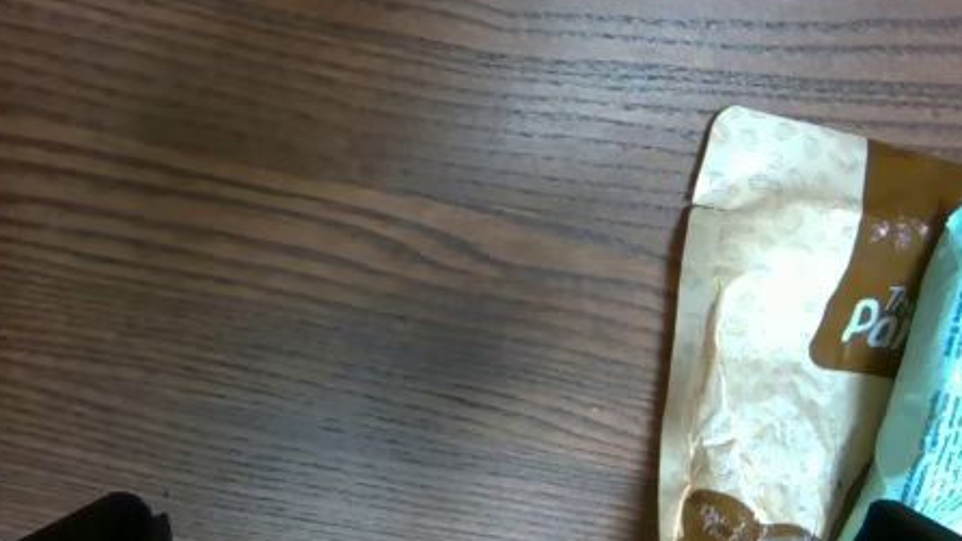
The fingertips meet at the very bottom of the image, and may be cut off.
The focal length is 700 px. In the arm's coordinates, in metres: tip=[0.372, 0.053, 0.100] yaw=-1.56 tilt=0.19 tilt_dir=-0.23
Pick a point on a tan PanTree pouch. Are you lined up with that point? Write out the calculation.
Tan PanTree pouch: pixel (822, 207)
Where the gripper would land: (470, 306)
Offset right in the image: about 0.094 m
Offset up in the image: about 0.029 m
Image right, in the arm's axes = (cos(yaw), sin(yaw)) = (cos(-1.56), sin(-1.56)) = (0.011, -1.000)
Image up, in the arm's axes = (-sin(yaw), cos(yaw)) = (1.000, 0.011)
Move = offset right * image right + offset up * image up = 0.094 * (0.011, -1.000) + 0.029 * (1.000, 0.011) = (0.030, -0.094) m
New position = tip + move = (0.372, 0.053) + (0.030, -0.094) = (0.402, -0.041) m
Distance to move = sqrt(0.030^2 + (-0.094)^2) = 0.099 m
Lined up (within 0.02 m)? 0.099 >= 0.02, so no
